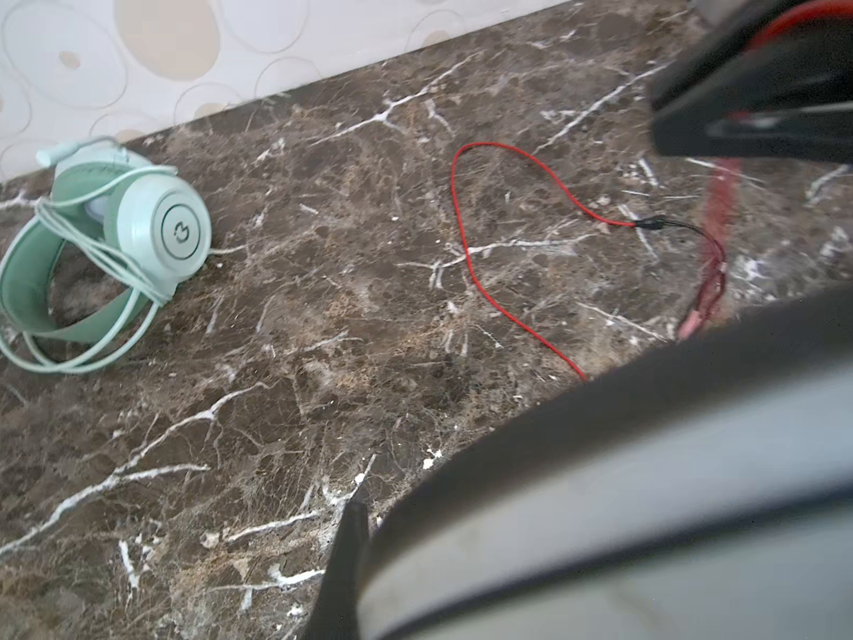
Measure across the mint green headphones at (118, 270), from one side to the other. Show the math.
True size ≈ 17.3 cm
Opposite edges: (16, 235), (175, 290)
Size in pixels = √((175 - 16)² + (290 - 235)²) = 168 px
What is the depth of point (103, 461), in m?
0.34
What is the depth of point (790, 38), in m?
0.09
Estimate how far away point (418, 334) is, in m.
0.37
